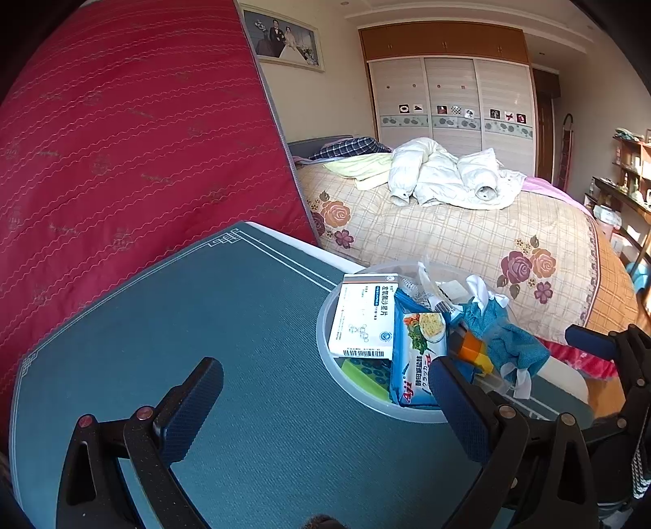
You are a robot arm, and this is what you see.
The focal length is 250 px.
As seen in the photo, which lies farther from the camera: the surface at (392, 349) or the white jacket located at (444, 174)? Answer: the white jacket located at (444, 174)
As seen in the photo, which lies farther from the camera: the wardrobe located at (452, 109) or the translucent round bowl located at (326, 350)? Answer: the wardrobe
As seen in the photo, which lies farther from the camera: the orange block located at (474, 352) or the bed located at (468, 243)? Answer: the bed
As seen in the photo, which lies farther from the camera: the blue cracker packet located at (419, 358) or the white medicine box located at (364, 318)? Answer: the white medicine box
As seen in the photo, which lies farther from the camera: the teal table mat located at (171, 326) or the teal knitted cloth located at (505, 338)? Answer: the teal table mat
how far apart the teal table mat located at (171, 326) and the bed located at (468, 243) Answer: 960 mm
